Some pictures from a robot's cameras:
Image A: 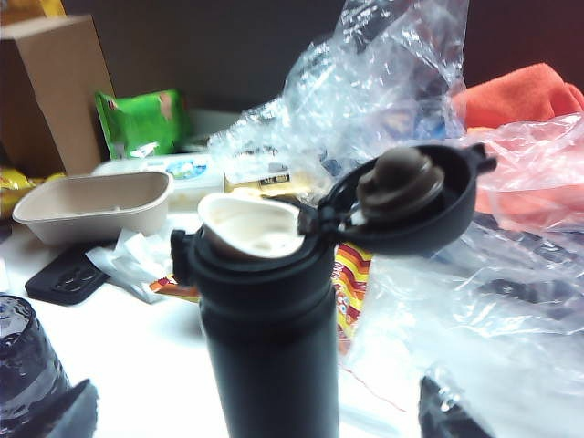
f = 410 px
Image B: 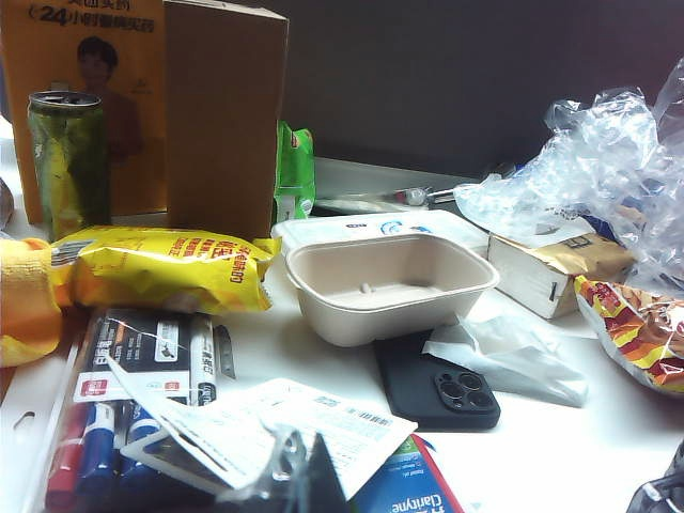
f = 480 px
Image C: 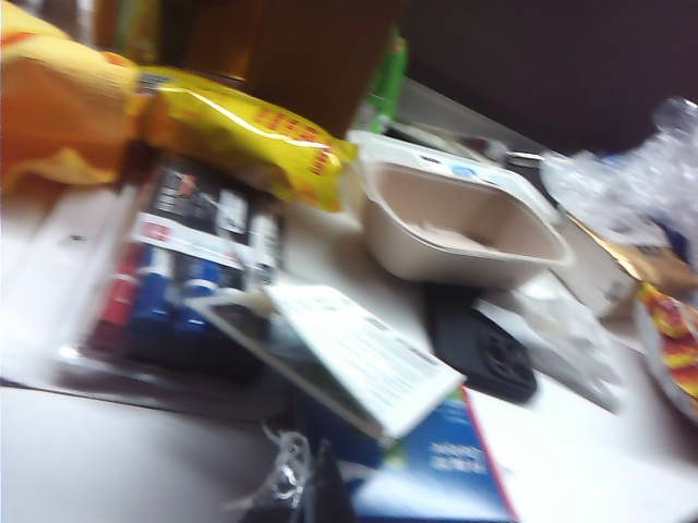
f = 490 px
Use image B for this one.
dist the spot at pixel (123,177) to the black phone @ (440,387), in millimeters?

Around 416 millimetres.

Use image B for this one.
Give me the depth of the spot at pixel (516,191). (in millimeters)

Around 540 millimetres.

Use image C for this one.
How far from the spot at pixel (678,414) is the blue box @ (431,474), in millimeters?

Around 292 millimetres.

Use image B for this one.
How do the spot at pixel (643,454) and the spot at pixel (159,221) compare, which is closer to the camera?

The spot at pixel (643,454).

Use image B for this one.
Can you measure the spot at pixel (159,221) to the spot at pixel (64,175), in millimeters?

Around 134 millimetres.

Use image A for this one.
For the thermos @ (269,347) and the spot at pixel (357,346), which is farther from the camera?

The spot at pixel (357,346).

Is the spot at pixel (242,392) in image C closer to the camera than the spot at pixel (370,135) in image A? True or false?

True.

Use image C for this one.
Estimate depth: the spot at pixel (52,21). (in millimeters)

Around 475 millimetres.

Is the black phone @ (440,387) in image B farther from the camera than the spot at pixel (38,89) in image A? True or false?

False.

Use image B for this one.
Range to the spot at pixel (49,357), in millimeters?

Around 341 millimetres.

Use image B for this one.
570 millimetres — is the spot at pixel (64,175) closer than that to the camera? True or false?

True.

